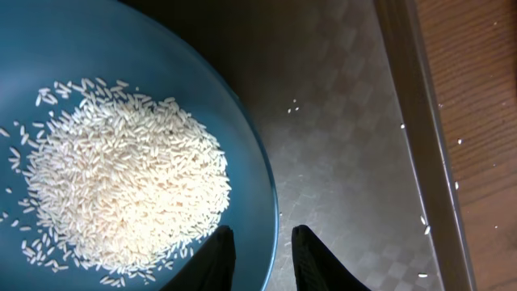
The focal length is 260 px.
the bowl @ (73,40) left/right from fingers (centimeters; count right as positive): -9.5
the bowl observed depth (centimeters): 13.3
